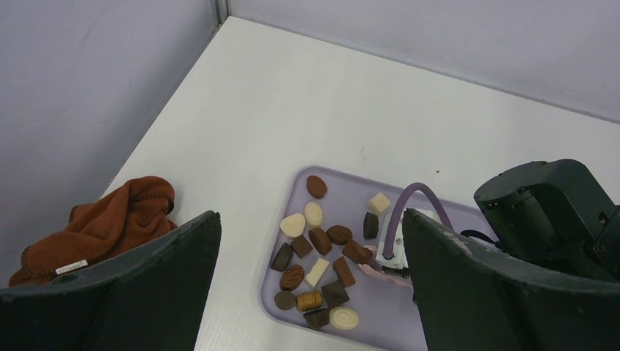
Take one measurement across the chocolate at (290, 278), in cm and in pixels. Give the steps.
Real size ~ 3.4 cm
Edge pixels: (283, 289), (300, 266)
Apparent size = sqrt((300 - 283)**2 + (289 - 266)**2) = 29 px
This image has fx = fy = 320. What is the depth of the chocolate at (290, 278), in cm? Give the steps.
Depth = focal length * real size / apparent size = 320 * 3.4 / 29 = 37.5 cm
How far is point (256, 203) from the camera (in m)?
0.441
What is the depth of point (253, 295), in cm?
38.0
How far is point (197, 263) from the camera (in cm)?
11.8
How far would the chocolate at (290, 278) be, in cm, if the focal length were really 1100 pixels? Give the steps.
Depth = focal length * real size / apparent size = 1100 * 3.4 / 29 = 129.0 cm
